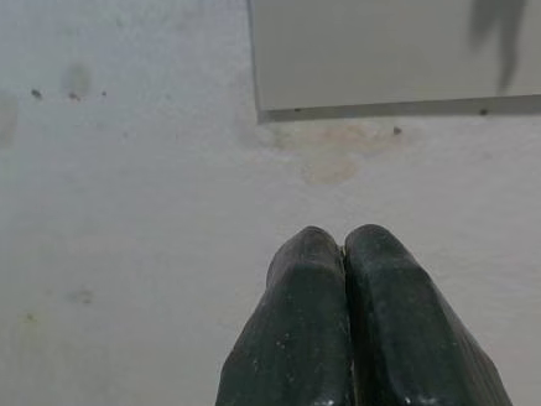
Pixel (505, 32) appears at a camera distance of 26.0 cm.
Measured from the camera, pixel (90, 102) is 36.1 cm away.
The distance between the lens and pixel (417, 399) is 5.6 cm.
Comparing pixel (364, 317) with pixel (375, 25), the object at greater depth is pixel (375, 25).
Pixel (364, 317) and pixel (346, 128) are 24.8 cm apart.
Of pixel (53, 321) and pixel (346, 128), the more remote from the camera is pixel (53, 321).
Straight-line distance, pixel (53, 321) to pixel (417, 399): 45.2 cm.
